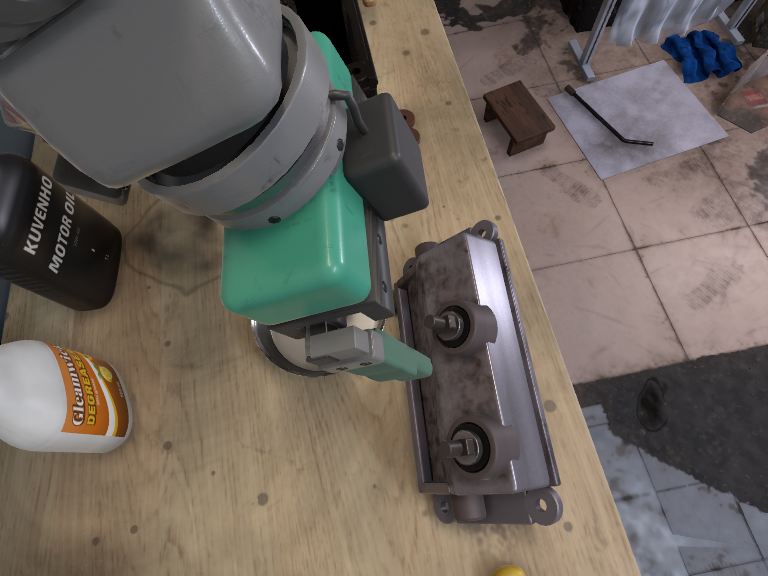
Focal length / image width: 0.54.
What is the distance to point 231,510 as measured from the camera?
0.429m

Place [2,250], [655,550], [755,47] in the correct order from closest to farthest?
[2,250] < [655,550] < [755,47]

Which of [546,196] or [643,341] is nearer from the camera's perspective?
[643,341]

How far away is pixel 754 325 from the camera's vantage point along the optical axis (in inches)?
52.80

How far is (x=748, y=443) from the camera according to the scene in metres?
1.221

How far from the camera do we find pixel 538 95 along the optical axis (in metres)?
1.755

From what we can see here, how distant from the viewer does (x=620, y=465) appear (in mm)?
1221

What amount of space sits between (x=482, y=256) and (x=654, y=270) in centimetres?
132.4

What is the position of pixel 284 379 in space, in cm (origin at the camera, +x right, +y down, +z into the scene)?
(-11.1, 10.2, 47.6)

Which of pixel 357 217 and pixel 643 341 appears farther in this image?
pixel 643 341

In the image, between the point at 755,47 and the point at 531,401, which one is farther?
the point at 755,47

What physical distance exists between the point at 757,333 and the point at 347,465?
1503mm

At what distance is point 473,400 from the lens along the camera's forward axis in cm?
35.1

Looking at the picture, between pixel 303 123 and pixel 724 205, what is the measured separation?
6.137ft

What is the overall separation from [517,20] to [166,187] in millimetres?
2267

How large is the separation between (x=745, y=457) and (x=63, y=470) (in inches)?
62.61

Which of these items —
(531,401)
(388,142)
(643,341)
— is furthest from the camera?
(643,341)

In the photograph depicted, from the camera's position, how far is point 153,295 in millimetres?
528

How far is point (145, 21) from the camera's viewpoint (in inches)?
3.44

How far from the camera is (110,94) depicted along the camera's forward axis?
0.098 m

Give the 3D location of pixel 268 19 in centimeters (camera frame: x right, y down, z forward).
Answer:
(-2.8, -6.5, 10.3)

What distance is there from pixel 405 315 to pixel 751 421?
4.425 ft

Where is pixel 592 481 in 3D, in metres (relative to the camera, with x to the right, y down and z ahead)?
(0.204, 0.189, 0.415)
